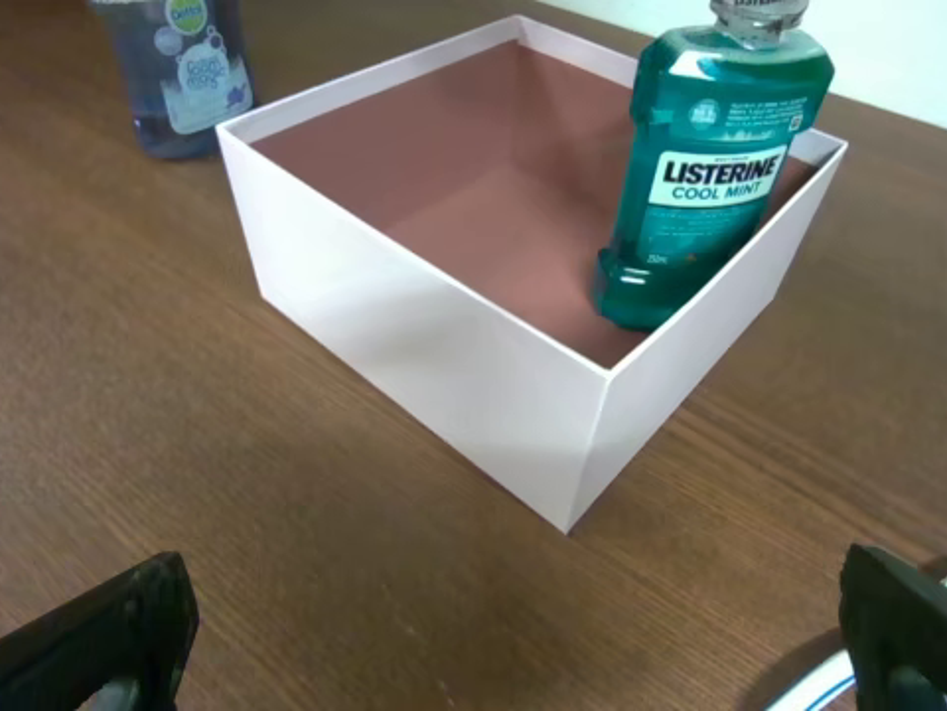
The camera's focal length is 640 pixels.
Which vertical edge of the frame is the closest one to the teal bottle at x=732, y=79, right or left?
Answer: Right.
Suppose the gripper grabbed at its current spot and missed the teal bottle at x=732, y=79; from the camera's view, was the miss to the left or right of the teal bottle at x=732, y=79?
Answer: Left.
